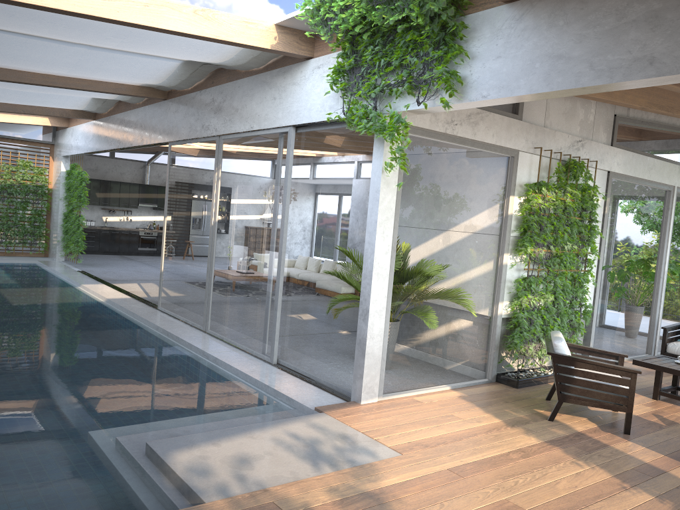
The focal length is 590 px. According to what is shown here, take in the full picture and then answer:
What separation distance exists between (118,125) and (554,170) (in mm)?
8496

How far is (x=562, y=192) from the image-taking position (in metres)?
6.89

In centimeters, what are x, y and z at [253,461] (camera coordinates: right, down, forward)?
(-60, 143, 408)

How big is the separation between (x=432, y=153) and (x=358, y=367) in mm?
2217

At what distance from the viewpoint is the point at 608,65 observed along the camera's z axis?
3.71m

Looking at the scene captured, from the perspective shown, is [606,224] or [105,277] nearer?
[606,224]

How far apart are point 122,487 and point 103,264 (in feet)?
42.0

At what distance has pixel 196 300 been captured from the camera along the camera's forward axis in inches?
335

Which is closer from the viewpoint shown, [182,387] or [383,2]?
[383,2]

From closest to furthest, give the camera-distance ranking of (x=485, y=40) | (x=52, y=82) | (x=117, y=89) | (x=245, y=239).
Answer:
1. (x=485, y=40)
2. (x=245, y=239)
3. (x=52, y=82)
4. (x=117, y=89)

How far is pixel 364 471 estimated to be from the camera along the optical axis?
13.3ft

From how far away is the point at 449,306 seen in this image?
6.23m

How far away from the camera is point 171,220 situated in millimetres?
9337

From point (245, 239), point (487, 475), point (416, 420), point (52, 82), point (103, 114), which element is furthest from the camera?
point (103, 114)

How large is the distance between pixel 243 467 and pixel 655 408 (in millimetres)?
4605

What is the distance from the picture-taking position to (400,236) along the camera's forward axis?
5697mm

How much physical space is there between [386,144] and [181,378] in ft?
10.5

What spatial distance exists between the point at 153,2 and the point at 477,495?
482cm

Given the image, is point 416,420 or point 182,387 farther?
point 182,387

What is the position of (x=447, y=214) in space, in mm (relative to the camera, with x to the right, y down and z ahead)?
(1112, -414, 6069)

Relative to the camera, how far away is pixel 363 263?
18.2 ft

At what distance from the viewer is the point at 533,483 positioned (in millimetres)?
4094

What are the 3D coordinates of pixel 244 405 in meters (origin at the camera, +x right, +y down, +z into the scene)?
(-0.89, 1.40, 5.48)
